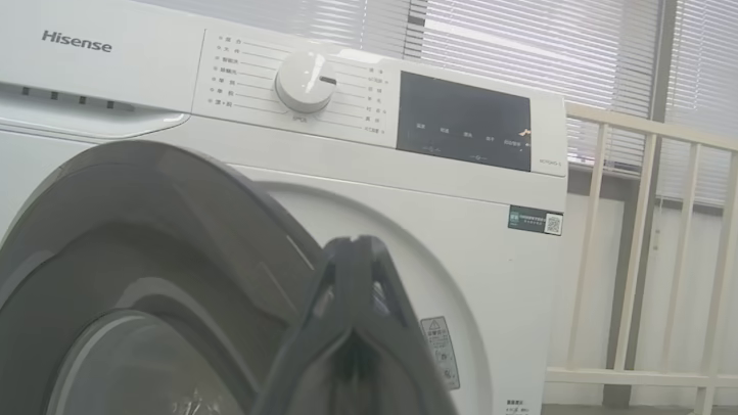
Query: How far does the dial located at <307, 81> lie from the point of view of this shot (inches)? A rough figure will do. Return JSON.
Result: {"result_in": 17}
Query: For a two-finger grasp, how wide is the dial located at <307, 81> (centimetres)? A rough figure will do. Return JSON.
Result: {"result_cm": 5}
